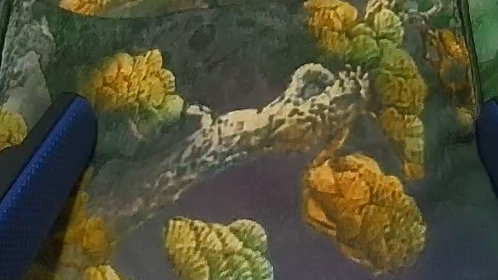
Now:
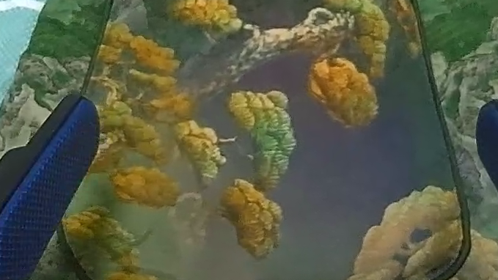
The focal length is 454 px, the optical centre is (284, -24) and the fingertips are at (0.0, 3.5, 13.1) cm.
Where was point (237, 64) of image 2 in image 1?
[177, 170]
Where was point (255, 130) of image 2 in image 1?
out of view
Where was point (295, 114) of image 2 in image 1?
[281, 262]
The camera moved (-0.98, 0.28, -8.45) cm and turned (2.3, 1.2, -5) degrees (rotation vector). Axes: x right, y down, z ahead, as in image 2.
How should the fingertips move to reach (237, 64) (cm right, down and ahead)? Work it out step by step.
Match in image 1: (177, 170)
Lens distortion: significant, but it mostly cancels in the depth
Without the rotation = (177, 170) rotated by (-2.3, -1.2, 5) degrees = (147, 182)
Parallax in y = 182 - 64 = 118 px
Pixels from centre = 182 - (-24) = 206 px
Depth = (focal length * move down - pixels from centre * move ahead) / parallax = (454 * 0.28 - 206 * (-8.45)) / 118 = (127.12 - (-1740.7)) / 118 = 1867.82 / 118 = 15.8 cm
Right of the camera = (x - centre x) * depth / focal length = (237 - 284) * 15.8 / 454 = -1.6 cm
Down from the camera = (y - centre y) * depth / focal length = (64 - (-24)) * 15.8 / 454 = 3.1 cm
From the fingertips = (right, down, depth) - fingertips = (-1.6, 3.1, 15.8) - (0.0, 3.5, 13.1) = (-1.6, -0.4, 2.7) cm
Would the fingertips close on that exact spot? no
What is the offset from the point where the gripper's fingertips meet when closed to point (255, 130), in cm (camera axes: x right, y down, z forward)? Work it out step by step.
Match in image 1: out of view, so can't triangulate
Depth ≈ 13.9 cm
Right of the camera ≈ -0.9 cm
Down from the camera ≈ 4.9 cm
From the fingertips = (right, down, depth) - fingertips = (-0.9, 4.9, 13.9) - (0.0, 3.5, 13.1) = (-0.9, 1.4, 0.8) cm
Would the fingertips close on that exact spot? maybe
